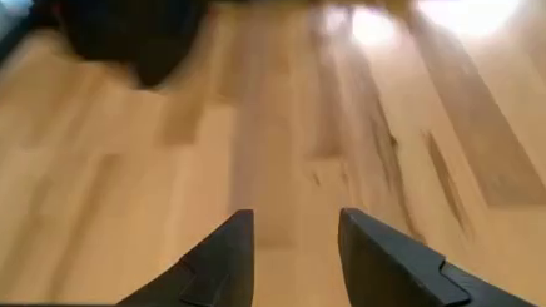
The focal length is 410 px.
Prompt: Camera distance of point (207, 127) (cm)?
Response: 38.4 cm.

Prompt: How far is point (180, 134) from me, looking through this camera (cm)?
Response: 38.0 cm.

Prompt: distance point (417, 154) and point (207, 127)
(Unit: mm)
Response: 188 mm.

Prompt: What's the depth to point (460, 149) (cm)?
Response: 33.1 cm.

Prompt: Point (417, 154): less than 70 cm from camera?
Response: Yes.

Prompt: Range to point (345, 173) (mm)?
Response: 324 mm.

